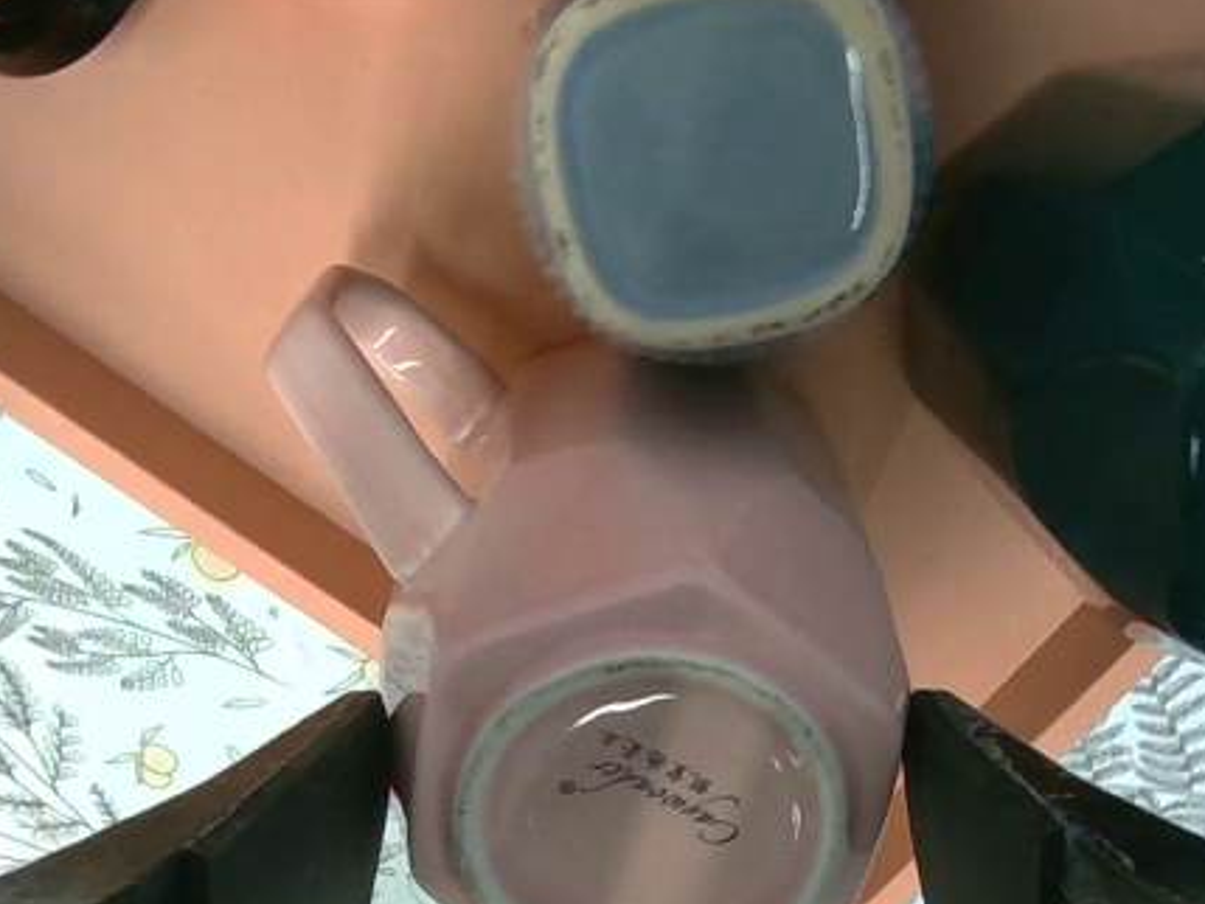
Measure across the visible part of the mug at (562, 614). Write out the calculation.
Real size ≈ 6.5 cm
Edges: (383, 666), (861, 529)
Size in the image = √((861 − 383)² + (666 − 529)²) = 497 px
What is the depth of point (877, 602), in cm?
14.1
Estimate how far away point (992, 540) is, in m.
0.236
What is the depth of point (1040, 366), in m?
0.141
